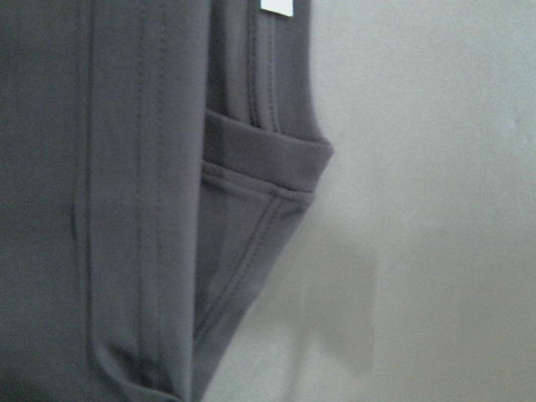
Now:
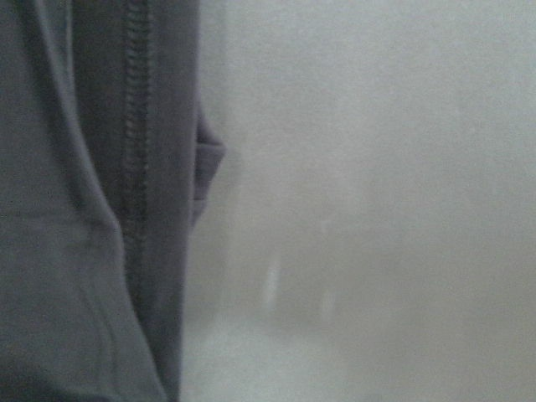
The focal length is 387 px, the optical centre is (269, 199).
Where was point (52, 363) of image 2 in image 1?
[174, 345]
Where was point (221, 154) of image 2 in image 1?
[330, 153]
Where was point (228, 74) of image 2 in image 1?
[336, 83]
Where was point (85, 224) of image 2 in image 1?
[211, 213]
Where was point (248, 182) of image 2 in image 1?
[346, 180]
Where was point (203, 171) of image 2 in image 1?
[314, 167]
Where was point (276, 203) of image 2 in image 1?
[368, 199]
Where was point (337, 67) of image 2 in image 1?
[422, 82]
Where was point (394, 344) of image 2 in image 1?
[458, 332]
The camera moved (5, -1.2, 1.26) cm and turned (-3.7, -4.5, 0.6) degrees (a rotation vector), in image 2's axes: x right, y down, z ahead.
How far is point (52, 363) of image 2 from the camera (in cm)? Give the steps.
Match in image 1: (174, 345)
Lens distortion: small
Without the rotation = (174, 345) rotated by (3.7, 4.5, -0.6) degrees = (209, 316)
Parallax in x = 209 - 52 = 157 px
Pixels from centre = 209 - 269 = -60 px
Depth = (focal length * move right - pixels from centre * move ahead) / parallax = (387 * 5 - (-60) * 1.26) / 157 = (1935 - (-75.6)) / 157 = 2010.6 / 157 = 12.8 cm
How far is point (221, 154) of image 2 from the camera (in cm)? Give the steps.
Match in image 1: (330, 153)
Lens distortion: small
Without the rotation = (330, 153) rotated by (3.7, 4.5, -0.6) degrees = (362, 126)
Parallax in x = 362 - 221 = 141 px
Pixels from centre = 362 - 269 = 93 px
Depth = (focal length * move right - pixels from centre * move ahead) / parallax = (387 * 5 - 93 * 1.26) / 141 = (1935 - 117.18) / 141 = 1817.82 / 141 = 12.9 cm
